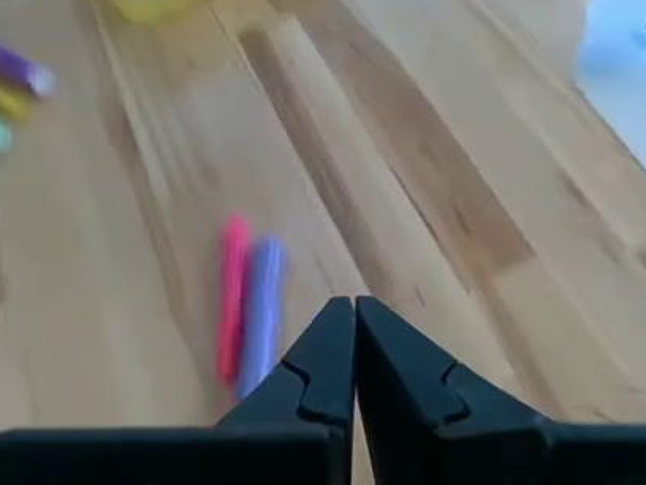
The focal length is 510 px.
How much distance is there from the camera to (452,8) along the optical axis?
349mm

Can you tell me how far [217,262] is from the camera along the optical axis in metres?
0.279

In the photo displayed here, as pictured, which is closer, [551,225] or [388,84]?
[551,225]

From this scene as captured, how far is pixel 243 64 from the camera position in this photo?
341 mm

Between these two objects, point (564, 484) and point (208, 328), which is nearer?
point (564, 484)

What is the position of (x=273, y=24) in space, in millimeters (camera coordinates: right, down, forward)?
(-35, -154, 355)

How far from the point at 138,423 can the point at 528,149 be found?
0.841 feet

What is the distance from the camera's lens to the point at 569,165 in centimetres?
29.0

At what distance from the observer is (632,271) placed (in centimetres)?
26.2

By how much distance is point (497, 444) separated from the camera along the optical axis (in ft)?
0.141

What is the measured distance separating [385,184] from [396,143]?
2.9 centimetres

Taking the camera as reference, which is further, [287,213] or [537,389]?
[287,213]

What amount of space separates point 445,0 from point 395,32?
0.046 metres

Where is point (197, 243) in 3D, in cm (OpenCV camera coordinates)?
(-7.1, 0.0, 28.6)

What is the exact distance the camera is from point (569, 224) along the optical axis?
0.275 metres

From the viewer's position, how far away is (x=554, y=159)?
293 millimetres

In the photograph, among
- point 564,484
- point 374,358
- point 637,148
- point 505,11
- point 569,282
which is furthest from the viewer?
point 505,11

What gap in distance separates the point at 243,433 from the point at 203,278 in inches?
9.79

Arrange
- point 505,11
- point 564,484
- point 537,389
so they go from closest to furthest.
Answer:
point 564,484, point 537,389, point 505,11

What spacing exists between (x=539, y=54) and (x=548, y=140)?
0.222 feet

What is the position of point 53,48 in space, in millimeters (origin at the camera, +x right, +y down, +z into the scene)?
(-197, -142, 361)

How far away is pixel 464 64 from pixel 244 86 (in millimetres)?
143

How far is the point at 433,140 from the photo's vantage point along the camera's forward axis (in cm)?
30.4
